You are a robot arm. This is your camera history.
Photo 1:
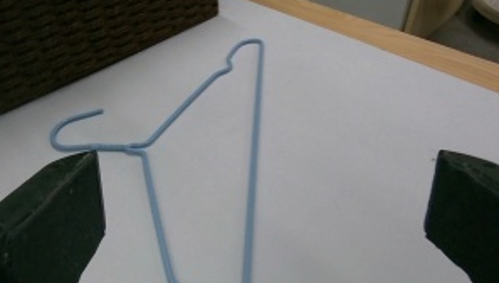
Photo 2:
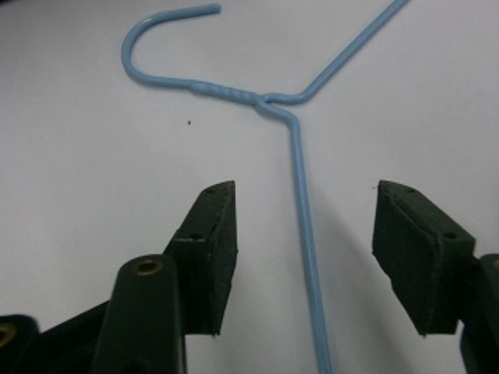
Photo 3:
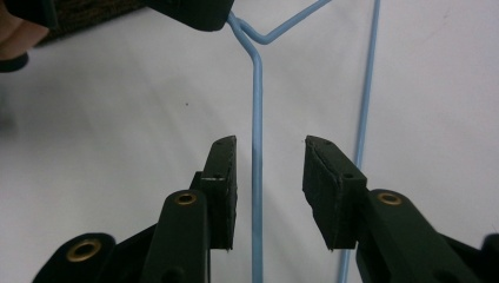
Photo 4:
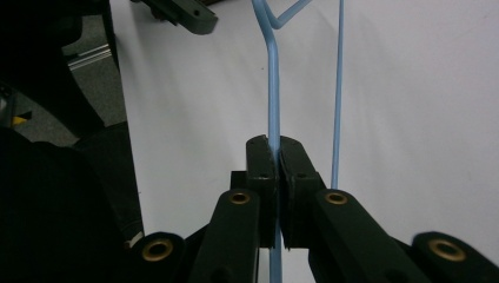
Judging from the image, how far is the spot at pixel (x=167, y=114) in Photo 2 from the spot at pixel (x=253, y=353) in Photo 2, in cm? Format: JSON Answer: {"value_cm": 11.0}
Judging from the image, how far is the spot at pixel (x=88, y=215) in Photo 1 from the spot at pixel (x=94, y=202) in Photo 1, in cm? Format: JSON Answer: {"value_cm": 0.4}
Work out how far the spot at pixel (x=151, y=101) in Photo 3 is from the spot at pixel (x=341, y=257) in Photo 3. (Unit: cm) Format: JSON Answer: {"value_cm": 17.0}
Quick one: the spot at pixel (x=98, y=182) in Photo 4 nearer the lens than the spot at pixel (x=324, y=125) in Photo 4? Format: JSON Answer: {"value": false}
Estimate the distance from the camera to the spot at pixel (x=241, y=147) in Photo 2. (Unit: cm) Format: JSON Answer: {"value_cm": 15.1}
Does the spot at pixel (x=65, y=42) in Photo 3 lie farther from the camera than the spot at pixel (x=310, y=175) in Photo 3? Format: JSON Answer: {"value": true}
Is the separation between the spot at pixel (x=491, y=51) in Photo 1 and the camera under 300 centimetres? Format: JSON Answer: {"value": true}
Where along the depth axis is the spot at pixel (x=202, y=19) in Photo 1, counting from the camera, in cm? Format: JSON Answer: {"value_cm": 49.8}
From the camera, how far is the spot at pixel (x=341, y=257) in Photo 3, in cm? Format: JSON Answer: {"value_cm": 14.2}
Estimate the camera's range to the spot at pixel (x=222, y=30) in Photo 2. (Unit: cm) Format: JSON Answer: {"value_cm": 18.0}
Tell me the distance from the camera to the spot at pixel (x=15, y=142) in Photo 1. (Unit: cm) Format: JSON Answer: {"value_cm": 33.7}
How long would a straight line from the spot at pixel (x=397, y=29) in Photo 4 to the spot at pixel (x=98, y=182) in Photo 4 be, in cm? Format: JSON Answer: {"value_cm": 42.8}
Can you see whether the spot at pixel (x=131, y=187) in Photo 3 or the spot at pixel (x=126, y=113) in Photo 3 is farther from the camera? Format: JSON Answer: {"value": "spot at pixel (x=126, y=113) in Photo 3"}
